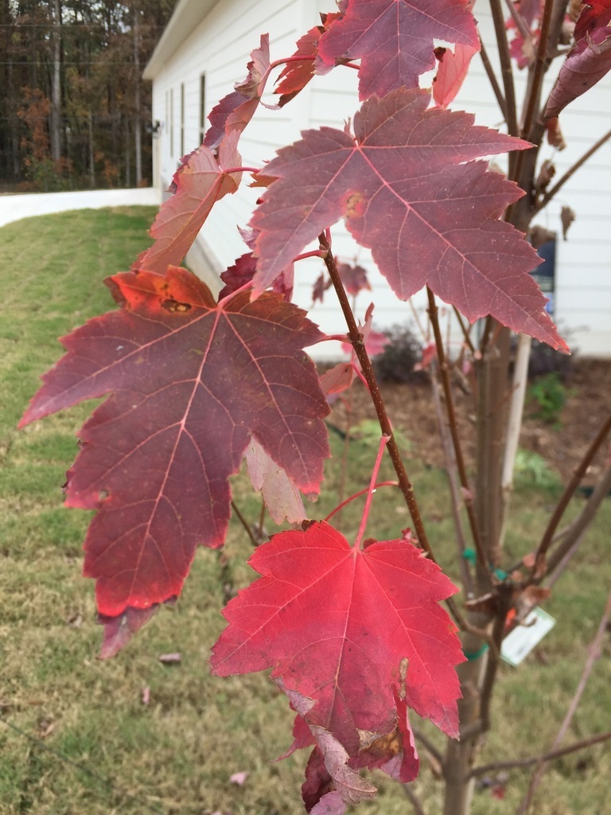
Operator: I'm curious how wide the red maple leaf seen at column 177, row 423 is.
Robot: 9.2 cm
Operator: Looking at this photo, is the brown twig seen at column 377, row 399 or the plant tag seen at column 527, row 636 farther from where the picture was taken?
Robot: the plant tag
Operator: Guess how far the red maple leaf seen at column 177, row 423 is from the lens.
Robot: 29.5 cm
